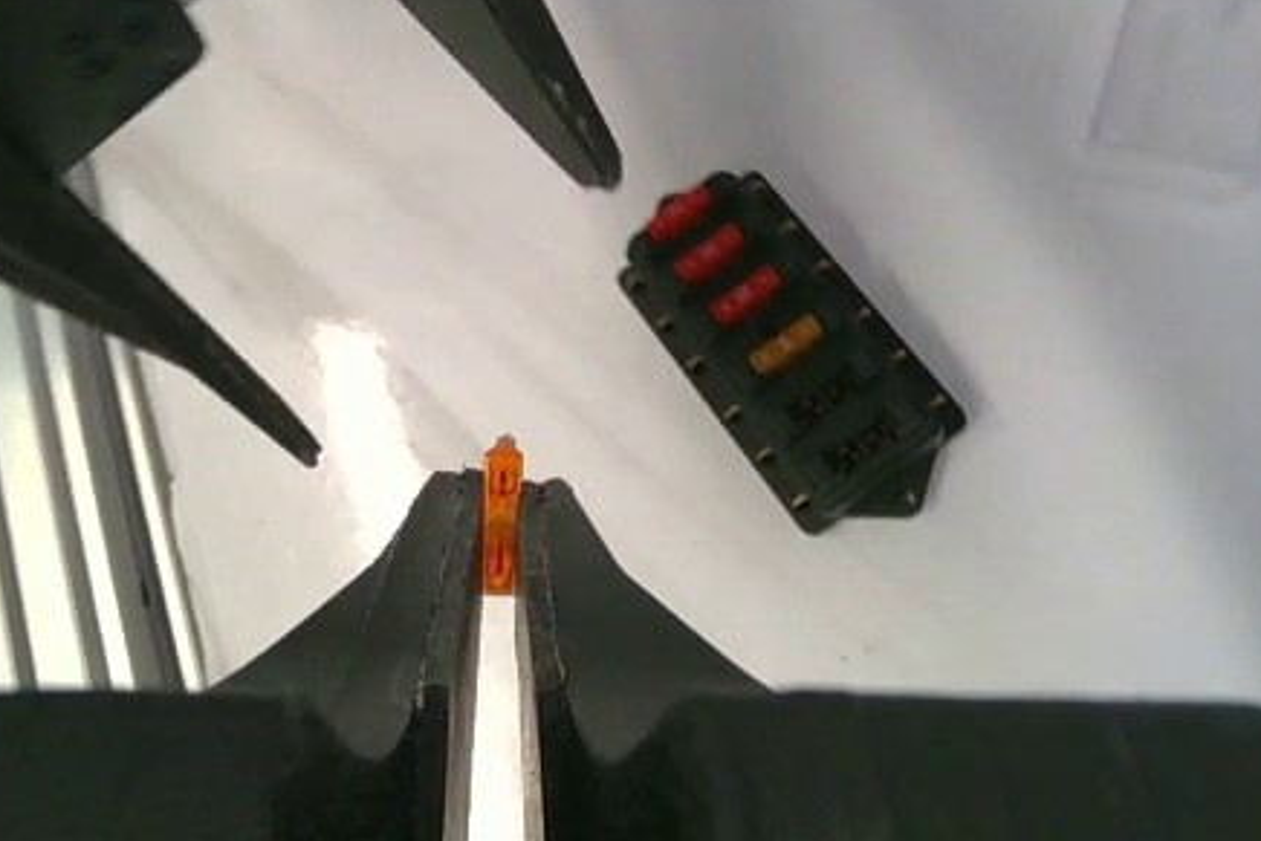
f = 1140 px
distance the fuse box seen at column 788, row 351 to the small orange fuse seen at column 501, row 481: 16.7 centimeters
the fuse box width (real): 4.9 centimeters
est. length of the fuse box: 10.5 centimeters
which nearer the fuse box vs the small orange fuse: the small orange fuse
